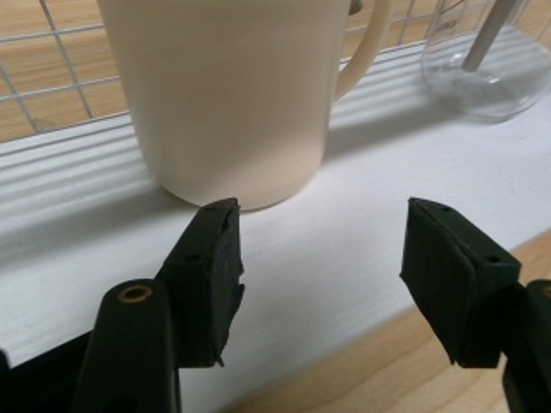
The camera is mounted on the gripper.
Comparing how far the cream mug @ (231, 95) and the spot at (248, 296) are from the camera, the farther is the spot at (248, 296).
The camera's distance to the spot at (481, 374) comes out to 0.144 metres.
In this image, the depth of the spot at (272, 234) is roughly 0.158 metres.
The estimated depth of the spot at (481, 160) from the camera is 0.192 metres.
